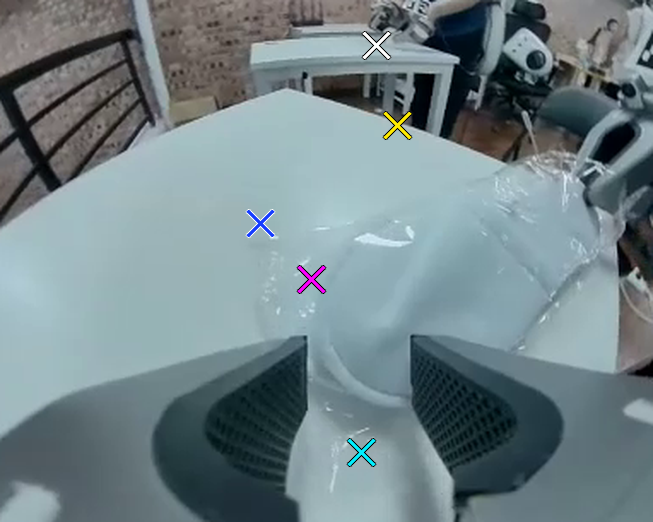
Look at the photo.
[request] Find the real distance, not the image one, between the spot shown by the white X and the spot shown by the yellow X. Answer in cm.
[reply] Straight line: 87.9 cm.
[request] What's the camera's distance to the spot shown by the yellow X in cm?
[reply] About 34.5 cm.
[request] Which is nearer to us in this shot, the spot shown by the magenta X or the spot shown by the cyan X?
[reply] The spot shown by the cyan X.
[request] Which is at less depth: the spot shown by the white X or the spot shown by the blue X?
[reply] The spot shown by the blue X sits closer.
